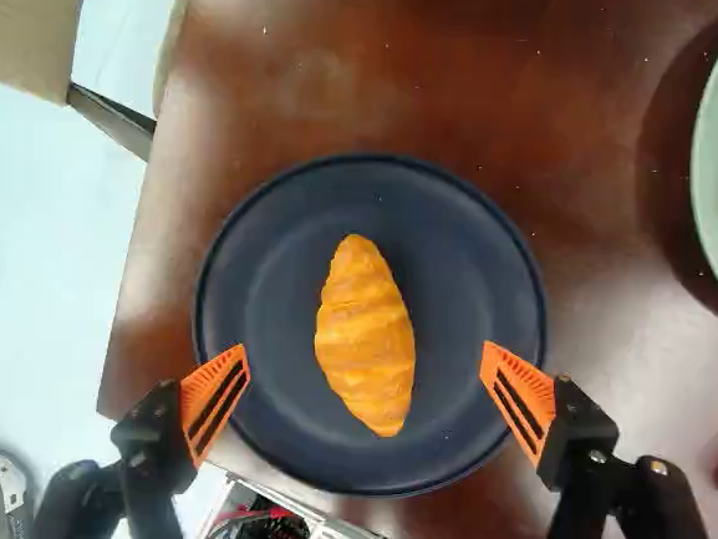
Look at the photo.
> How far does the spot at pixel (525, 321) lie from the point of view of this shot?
about 19.9 cm
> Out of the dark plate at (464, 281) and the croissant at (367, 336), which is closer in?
the croissant
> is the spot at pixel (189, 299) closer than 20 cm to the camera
no
